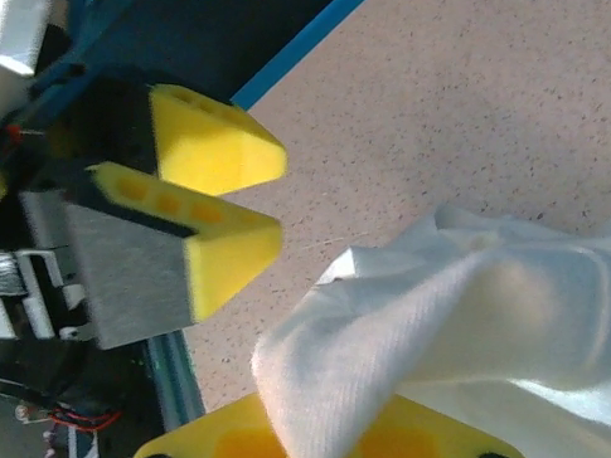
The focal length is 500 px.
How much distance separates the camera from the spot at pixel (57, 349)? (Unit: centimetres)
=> From the viewpoint of this photo, the spot at pixel (57, 349) is 39.1cm away.
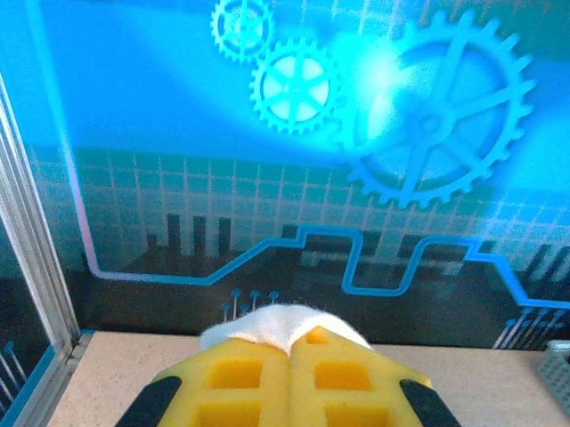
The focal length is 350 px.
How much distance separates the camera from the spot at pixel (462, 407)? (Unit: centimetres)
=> From the viewpoint of this photo, the spot at pixel (462, 407) is 65.4cm away.
